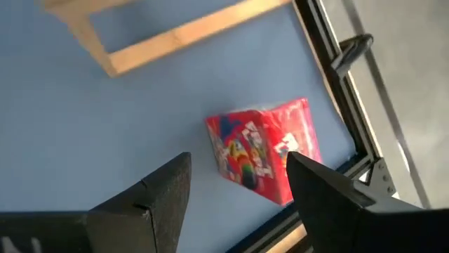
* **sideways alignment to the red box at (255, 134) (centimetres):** 1.3 to the right
